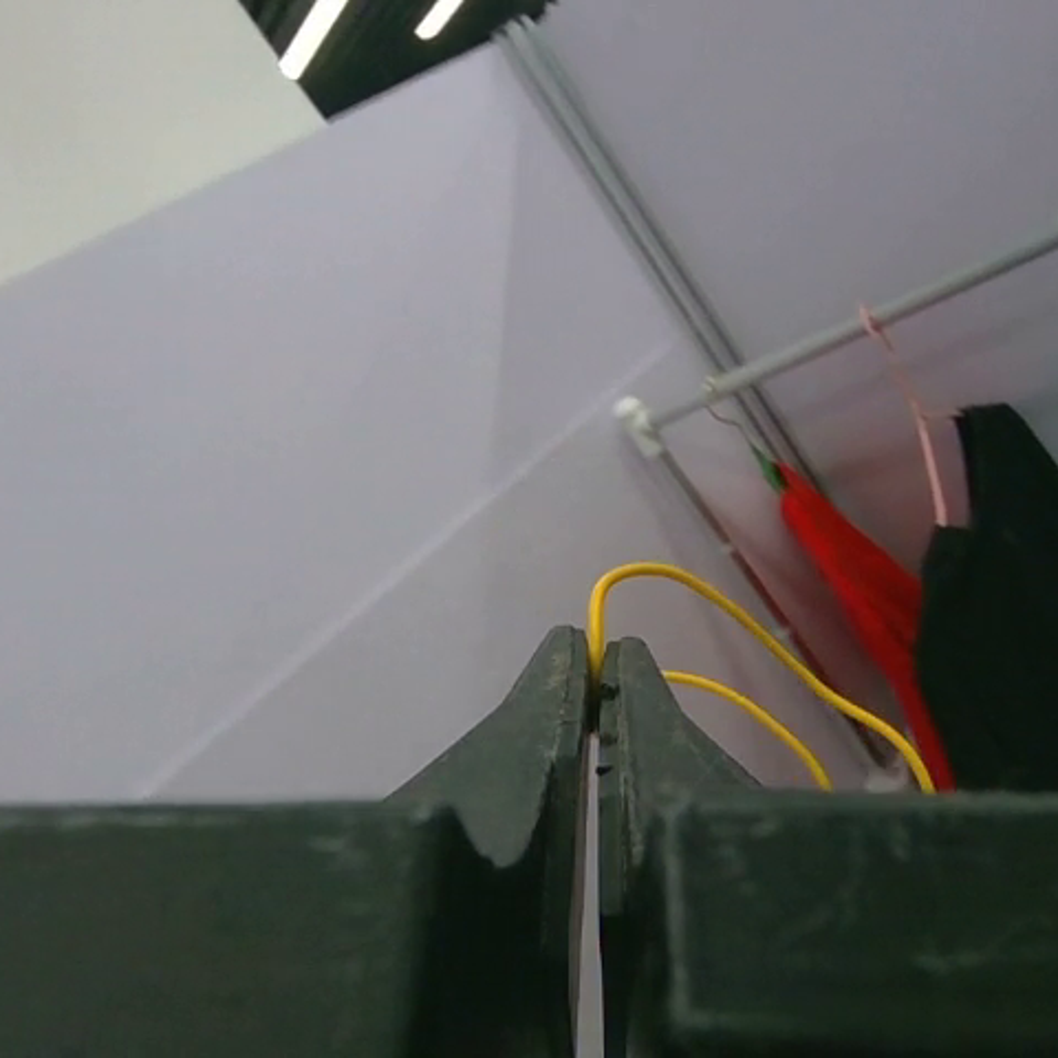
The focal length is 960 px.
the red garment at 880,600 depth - 927 mm.
